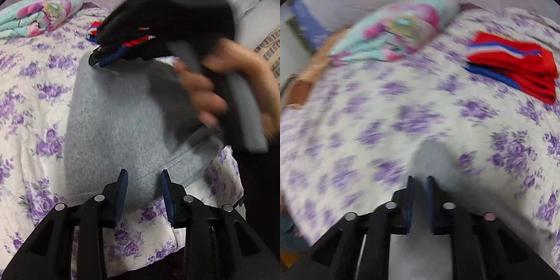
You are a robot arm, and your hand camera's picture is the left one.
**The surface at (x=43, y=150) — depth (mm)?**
~128 mm

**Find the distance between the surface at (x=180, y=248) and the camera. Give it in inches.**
~5.6 in

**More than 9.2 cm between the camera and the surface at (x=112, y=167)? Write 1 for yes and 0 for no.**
1

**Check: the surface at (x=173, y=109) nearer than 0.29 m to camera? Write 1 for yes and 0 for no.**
1

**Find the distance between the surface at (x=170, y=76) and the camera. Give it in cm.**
~21.8 cm

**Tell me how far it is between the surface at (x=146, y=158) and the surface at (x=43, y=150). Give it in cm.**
~12.5 cm

